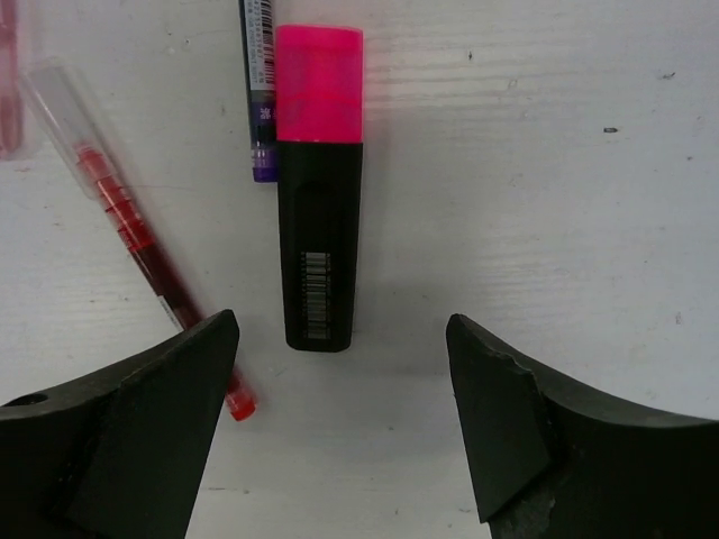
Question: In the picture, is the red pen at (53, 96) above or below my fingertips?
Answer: The red pen at (53, 96) appears above the fingertips in the picture.

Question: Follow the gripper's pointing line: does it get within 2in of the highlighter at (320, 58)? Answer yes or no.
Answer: No.

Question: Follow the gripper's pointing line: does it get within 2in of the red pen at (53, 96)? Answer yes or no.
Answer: No.

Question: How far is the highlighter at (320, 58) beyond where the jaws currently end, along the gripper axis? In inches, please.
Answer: 1.8in along the approach axis.

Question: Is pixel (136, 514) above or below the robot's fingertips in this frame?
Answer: In the frame, pixel (136, 514) is below the robot's fingertips.

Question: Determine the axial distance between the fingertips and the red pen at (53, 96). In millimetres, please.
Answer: Close to 59mm.

